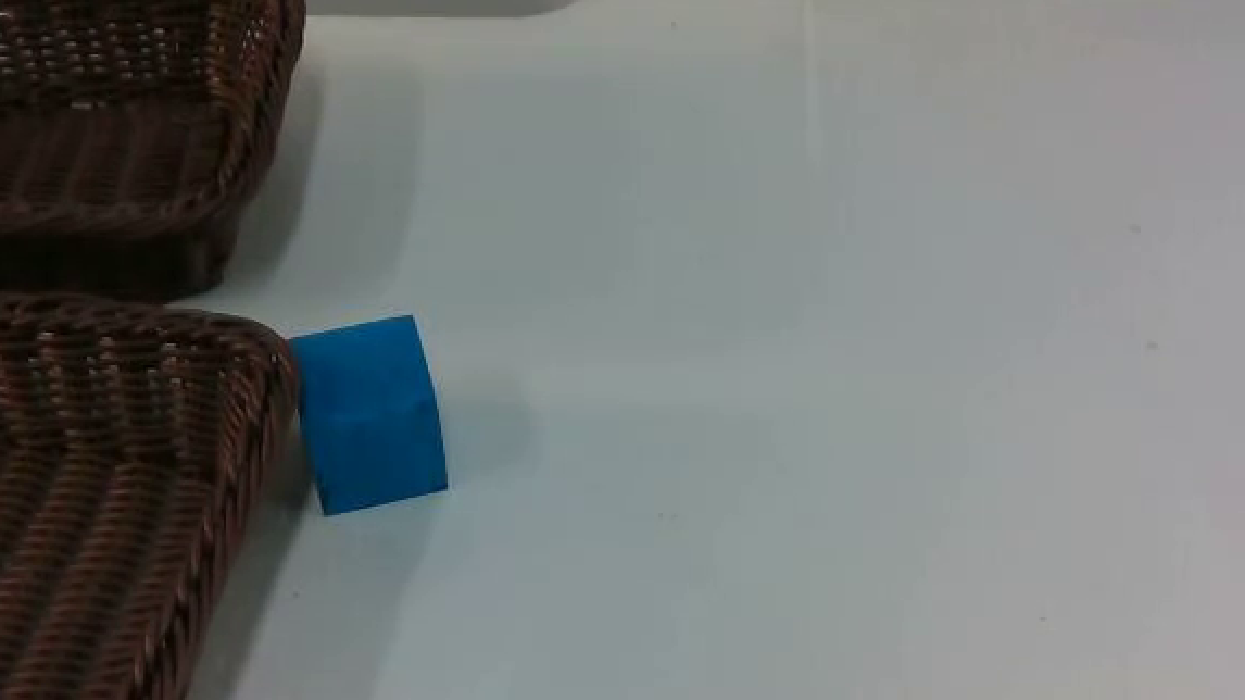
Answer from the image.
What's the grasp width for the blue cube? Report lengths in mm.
47 millimeters.

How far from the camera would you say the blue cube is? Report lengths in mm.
470 millimeters.

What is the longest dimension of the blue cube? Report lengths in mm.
67 millimeters.

